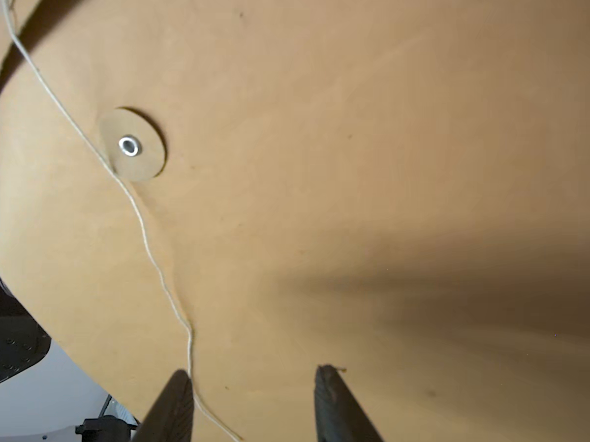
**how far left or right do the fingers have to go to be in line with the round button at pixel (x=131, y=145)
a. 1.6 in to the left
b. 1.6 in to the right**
a

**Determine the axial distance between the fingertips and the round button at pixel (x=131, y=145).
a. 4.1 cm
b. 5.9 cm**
a

